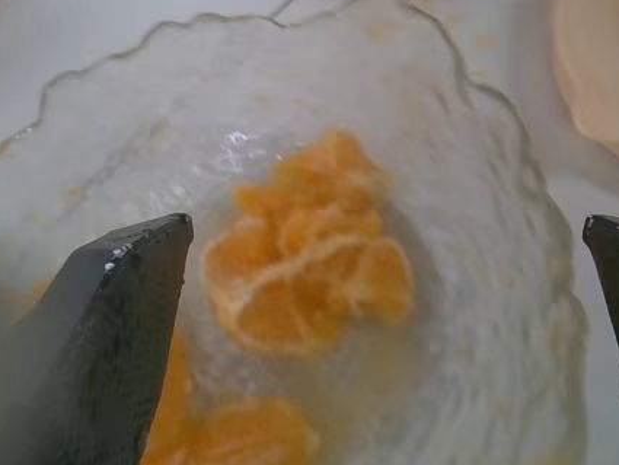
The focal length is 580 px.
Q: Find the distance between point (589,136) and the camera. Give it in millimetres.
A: 208 mm
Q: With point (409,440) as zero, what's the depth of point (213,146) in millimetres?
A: 38 mm
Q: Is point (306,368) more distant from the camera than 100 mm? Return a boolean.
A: true
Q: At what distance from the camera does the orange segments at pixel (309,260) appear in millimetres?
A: 194 mm
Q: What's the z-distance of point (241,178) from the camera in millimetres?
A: 224 mm
